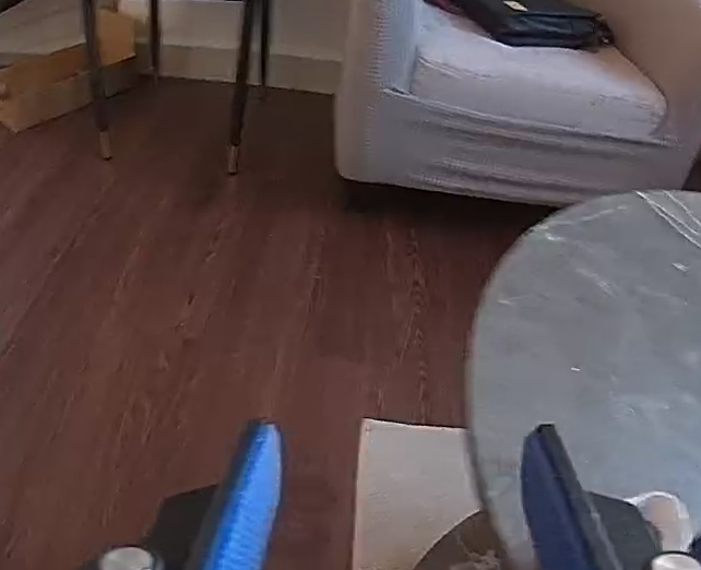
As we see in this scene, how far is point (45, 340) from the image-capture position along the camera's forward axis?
99.7 centimetres

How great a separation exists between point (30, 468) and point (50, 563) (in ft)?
0.491

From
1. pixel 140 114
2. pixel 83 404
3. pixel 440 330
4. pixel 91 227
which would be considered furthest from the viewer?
pixel 140 114

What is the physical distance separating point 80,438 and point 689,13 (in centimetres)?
124.1

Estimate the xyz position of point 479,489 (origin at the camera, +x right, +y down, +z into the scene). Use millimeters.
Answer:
(53, 86, 270)

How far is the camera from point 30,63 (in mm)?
1563

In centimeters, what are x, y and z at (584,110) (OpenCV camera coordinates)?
(41.0, -30.7, 110.5)

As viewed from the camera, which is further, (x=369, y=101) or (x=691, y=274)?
(x=369, y=101)

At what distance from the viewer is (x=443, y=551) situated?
25.56 inches

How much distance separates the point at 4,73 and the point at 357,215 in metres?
1.034

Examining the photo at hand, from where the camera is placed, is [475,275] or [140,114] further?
[140,114]

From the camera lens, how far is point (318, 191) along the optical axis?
140.3cm

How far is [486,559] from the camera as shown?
64.4 centimetres

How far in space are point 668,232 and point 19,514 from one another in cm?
80.3

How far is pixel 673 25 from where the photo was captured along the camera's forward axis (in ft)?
3.588

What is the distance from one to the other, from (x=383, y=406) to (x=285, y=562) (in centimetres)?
29.3

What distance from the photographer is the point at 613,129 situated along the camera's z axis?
3.678 feet

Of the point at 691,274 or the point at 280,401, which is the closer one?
the point at 691,274

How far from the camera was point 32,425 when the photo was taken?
2.850 feet

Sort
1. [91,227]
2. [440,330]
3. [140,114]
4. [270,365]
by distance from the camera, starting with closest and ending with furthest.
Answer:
[270,365] < [440,330] < [91,227] < [140,114]

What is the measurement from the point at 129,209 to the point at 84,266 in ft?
0.641

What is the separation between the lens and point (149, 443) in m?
0.877

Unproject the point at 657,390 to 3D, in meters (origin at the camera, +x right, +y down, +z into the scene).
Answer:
(0.157, 0.055, 0.316)
